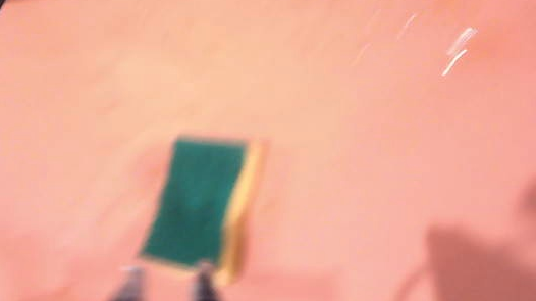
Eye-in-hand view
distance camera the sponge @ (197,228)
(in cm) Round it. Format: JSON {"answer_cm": 34}
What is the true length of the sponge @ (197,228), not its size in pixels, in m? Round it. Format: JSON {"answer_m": 0.10}
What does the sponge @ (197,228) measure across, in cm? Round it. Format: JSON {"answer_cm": 7}
